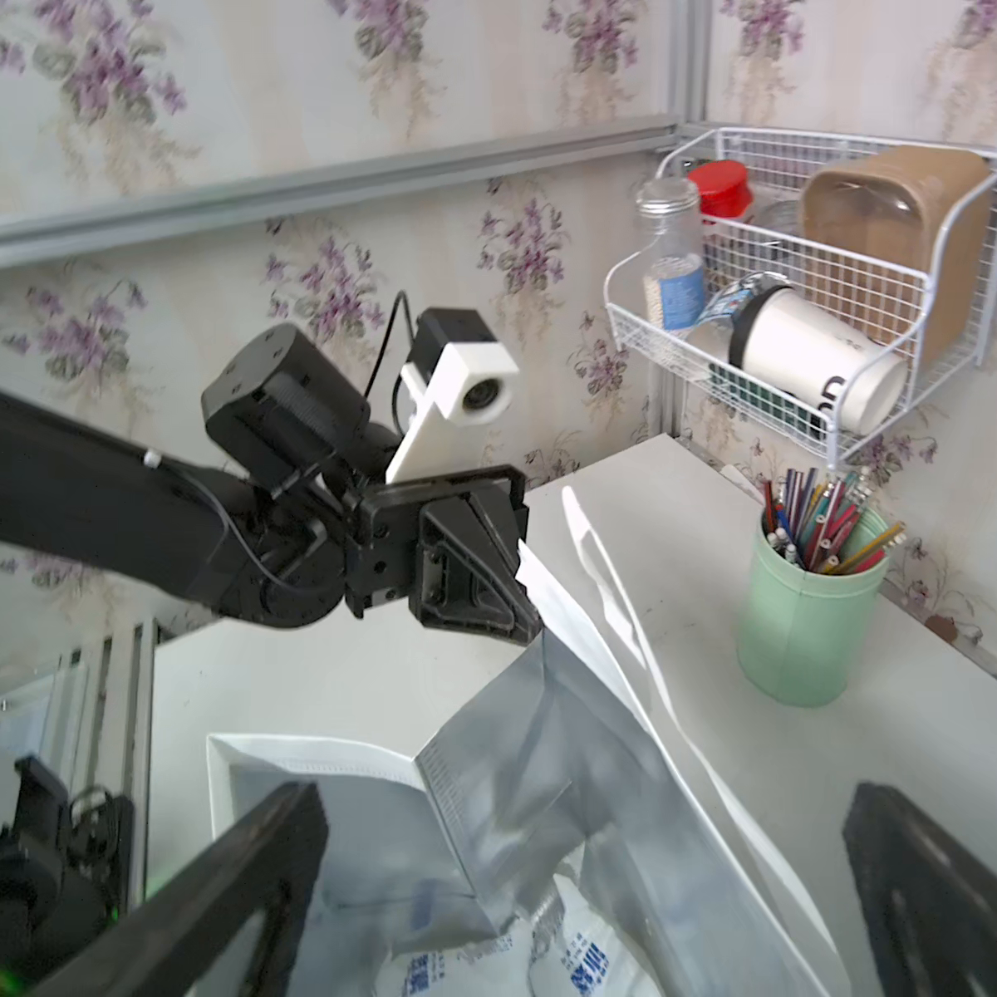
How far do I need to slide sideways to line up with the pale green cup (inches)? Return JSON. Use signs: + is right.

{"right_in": 7.1}

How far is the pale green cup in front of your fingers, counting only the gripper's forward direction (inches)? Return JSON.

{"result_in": 11.8}

